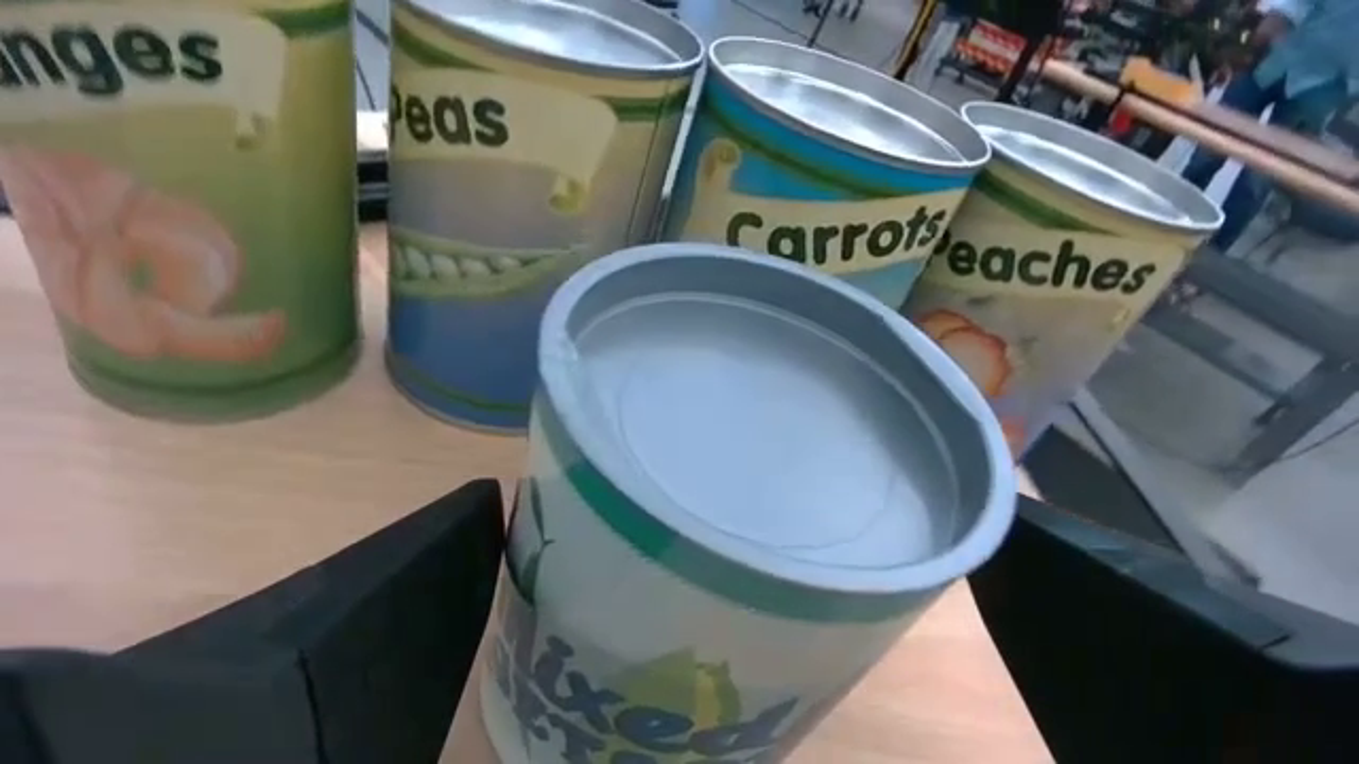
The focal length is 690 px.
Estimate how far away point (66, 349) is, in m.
0.154
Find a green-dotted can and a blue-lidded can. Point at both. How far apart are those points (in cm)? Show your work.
Green-dotted can: at (177, 102), depth ≈ 11.4 cm
Blue-lidded can: at (833, 160), depth ≈ 13.3 cm
Difference in the image plane ≈ 11.4 cm
Depth difference = 13.3 - 11.4 = 1.9 cm
Distance = sqrt(difference in the image plane^2 + depth difference^2) = sqrt(11.4^2 + 1.9^2) = 11.6 cm
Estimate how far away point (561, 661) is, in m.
0.094
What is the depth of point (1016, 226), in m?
0.158
